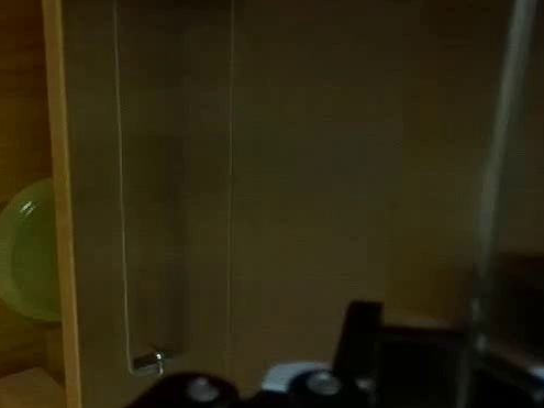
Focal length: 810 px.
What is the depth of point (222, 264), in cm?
54.5
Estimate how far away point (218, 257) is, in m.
0.548
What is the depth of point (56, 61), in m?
0.667
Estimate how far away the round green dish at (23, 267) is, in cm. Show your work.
Real span ≈ 14.6 cm
Opposite edges: (19, 193), (25, 316)
Span in the image = sqrt((25 - 19)^2 + (316 - 193)^2) = 123 px
Distance = focal length * real span / span in the image = 810 * 14.6 / 123 = 96.1 cm
